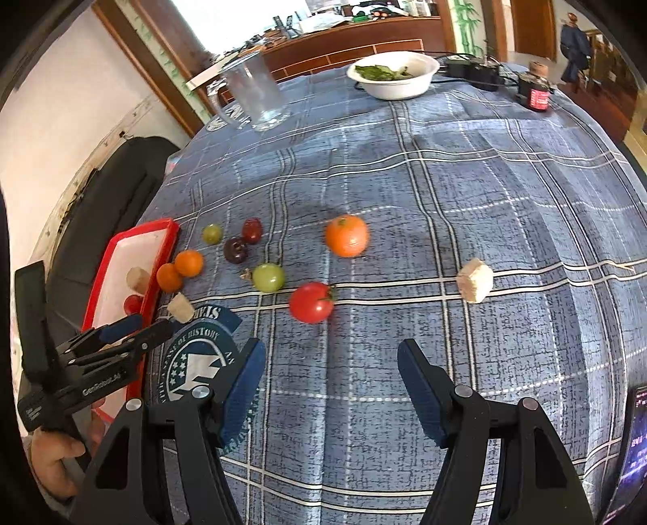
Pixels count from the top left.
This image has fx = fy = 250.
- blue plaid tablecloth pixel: (445, 201)
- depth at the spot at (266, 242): 248 millimetres.
